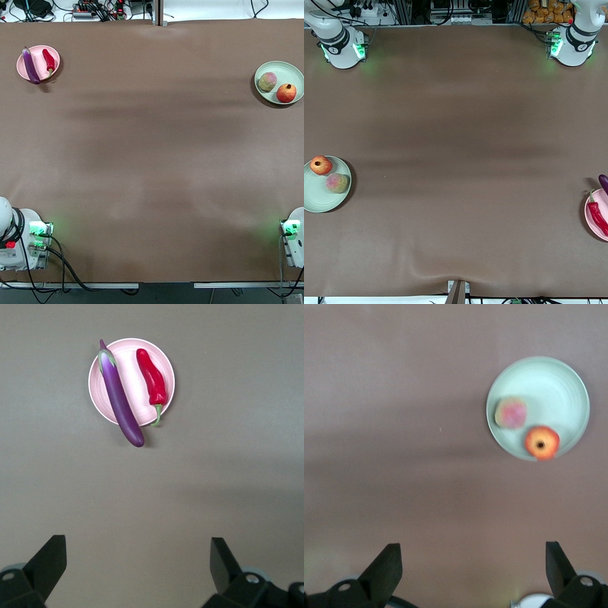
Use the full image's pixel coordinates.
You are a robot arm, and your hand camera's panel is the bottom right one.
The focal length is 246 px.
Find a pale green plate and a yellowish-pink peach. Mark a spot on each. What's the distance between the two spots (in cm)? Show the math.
Pale green plate: pixel (558, 386), depth ≈ 54.5 cm
Yellowish-pink peach: pixel (511, 413), depth ≈ 54.6 cm
Offset in the image plane ≈ 12.0 cm
Depth offset = 54.6 − 54.5 = 0.1 cm
Total distance = √(offset in the image plane² + depth offset²) = √(12.0² + 0.1²) = 12.0 cm
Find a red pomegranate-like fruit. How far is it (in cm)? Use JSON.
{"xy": [541, 442], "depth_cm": 55.2}
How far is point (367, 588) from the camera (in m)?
0.11
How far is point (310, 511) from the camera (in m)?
0.74
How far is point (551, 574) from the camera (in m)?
0.14
